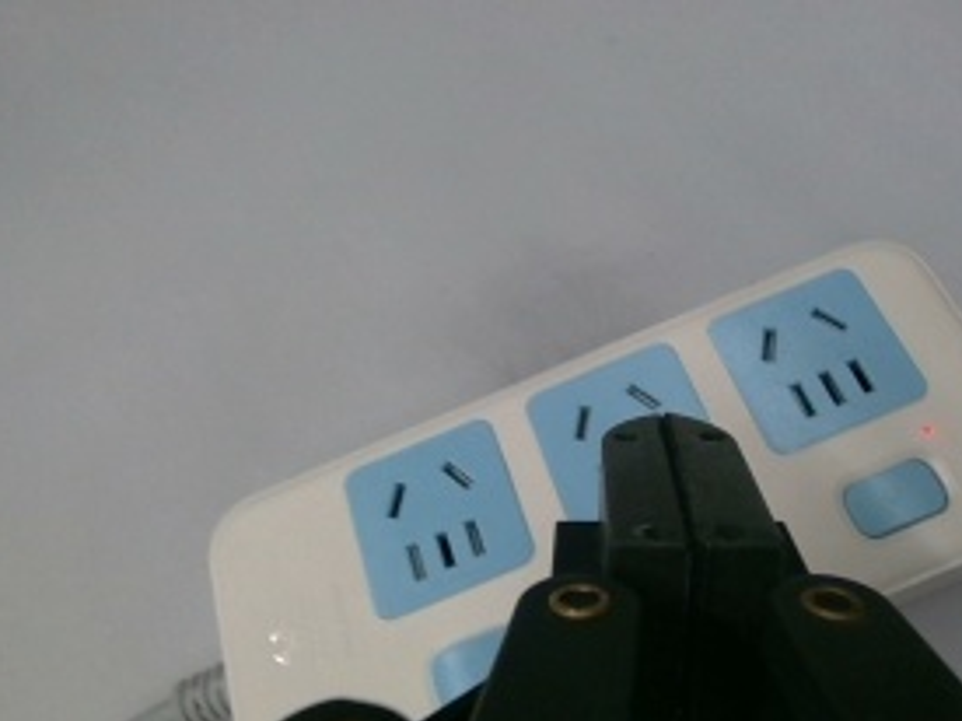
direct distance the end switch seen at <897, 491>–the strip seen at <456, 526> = 86mm
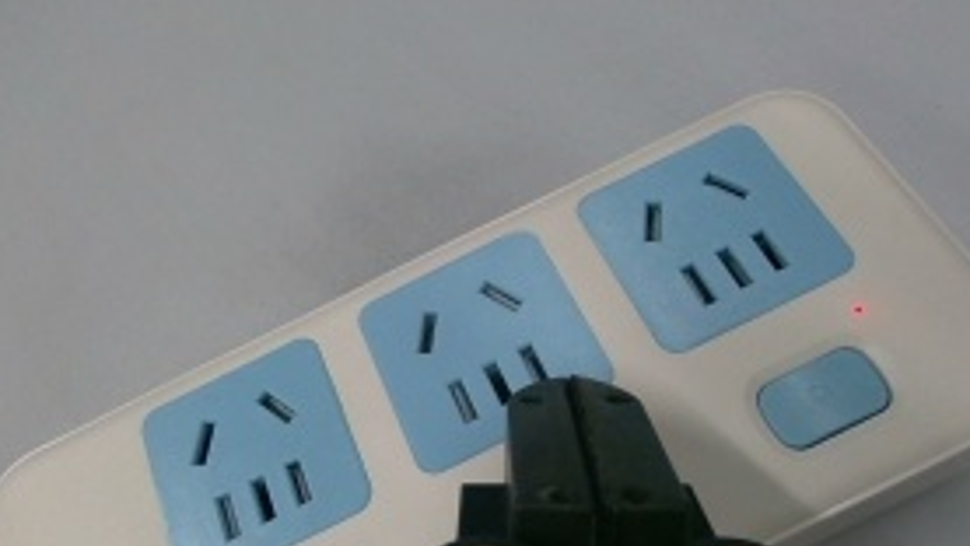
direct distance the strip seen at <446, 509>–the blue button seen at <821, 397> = 58mm
